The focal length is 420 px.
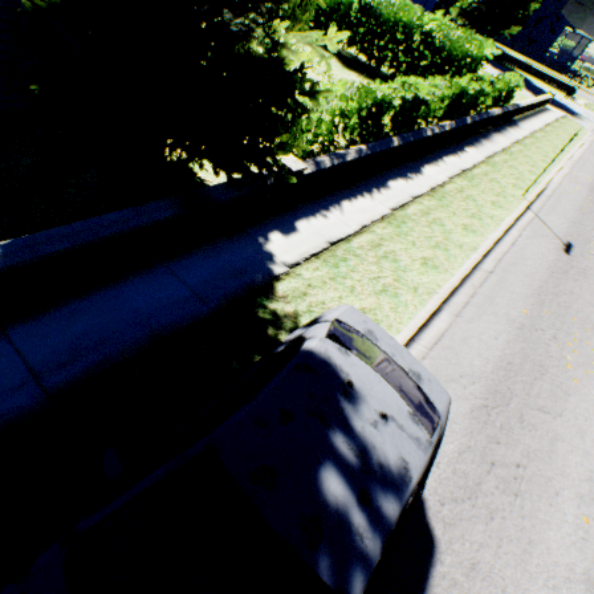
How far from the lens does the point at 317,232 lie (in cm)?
816

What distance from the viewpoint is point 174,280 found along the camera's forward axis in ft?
19.4

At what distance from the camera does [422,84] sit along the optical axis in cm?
1252

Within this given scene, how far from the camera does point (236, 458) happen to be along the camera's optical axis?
9.77 ft

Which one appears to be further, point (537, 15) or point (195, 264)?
point (537, 15)

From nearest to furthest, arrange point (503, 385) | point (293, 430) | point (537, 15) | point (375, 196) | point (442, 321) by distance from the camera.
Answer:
point (293, 430), point (503, 385), point (442, 321), point (375, 196), point (537, 15)

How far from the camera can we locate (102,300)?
205 inches

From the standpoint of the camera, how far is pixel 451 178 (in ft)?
42.6

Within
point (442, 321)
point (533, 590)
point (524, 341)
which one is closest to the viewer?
point (533, 590)

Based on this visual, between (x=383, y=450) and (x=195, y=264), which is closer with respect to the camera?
(x=383, y=450)

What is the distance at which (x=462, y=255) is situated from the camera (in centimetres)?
973

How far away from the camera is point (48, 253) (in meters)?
4.53

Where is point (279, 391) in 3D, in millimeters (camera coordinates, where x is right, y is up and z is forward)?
(-154, -736, 3414)

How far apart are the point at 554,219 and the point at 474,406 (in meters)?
10.1

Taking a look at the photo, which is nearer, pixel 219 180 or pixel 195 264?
pixel 195 264

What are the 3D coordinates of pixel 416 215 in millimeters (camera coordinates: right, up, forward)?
(2836, 1985, 10297)

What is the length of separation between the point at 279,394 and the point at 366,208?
22.9ft

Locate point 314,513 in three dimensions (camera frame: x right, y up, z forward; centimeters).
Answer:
(10, -142, 295)

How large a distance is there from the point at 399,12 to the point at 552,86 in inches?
1205

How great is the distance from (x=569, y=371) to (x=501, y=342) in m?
1.36

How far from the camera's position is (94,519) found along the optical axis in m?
2.74

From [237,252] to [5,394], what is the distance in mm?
3784

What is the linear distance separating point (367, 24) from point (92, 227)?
742 inches
